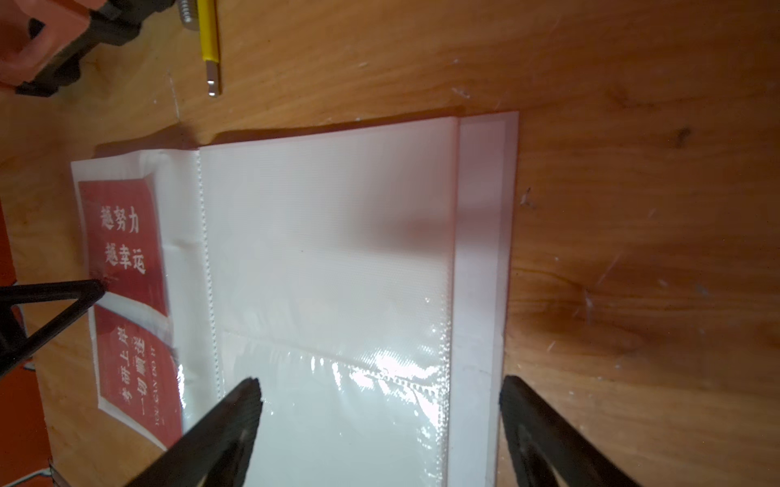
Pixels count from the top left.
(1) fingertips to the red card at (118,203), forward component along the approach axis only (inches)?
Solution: Close to 6.5in.
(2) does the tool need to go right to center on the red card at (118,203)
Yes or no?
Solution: no
